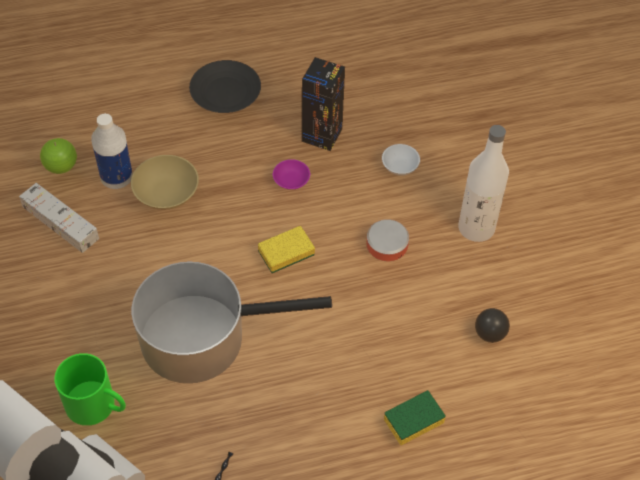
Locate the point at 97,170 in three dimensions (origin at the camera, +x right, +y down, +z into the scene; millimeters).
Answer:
(-472, -147, 2398)

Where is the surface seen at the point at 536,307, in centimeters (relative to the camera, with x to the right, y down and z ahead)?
(42.4, 13.2, 221.7)

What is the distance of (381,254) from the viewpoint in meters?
2.253

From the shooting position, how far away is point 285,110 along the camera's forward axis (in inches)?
98.53

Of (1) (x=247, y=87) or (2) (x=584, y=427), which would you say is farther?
(1) (x=247, y=87)

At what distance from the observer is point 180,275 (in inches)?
84.91

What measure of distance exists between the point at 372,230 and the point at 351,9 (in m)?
0.672

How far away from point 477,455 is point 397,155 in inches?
27.48

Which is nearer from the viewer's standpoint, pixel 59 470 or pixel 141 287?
pixel 59 470

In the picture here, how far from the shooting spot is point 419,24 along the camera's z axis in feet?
8.736

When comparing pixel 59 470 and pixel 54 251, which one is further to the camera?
pixel 54 251

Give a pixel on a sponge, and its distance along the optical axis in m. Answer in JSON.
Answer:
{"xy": [414, 417], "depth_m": 2.045}

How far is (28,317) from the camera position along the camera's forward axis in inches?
86.14

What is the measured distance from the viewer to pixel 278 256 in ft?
7.366

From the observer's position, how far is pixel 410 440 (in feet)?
6.713

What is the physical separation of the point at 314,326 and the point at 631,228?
69.5cm

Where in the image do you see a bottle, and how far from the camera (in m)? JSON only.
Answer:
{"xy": [484, 189], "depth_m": 2.165}

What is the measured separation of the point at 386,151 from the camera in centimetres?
240.5

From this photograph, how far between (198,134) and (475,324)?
2.457 feet
